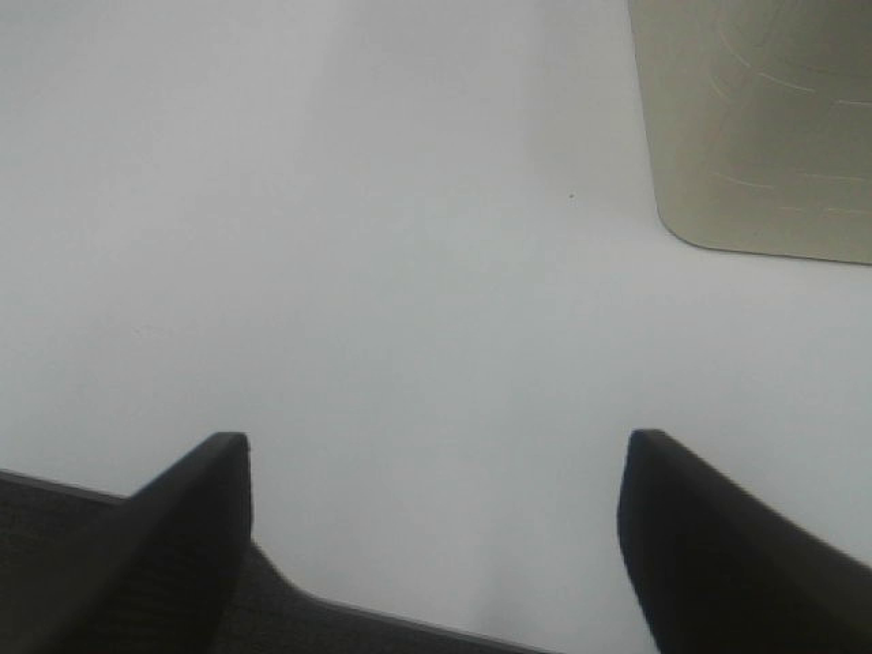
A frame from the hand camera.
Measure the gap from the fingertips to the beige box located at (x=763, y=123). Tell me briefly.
The beige box located at (x=763, y=123) sits 27.2 centimetres from the gripper's fingertips.
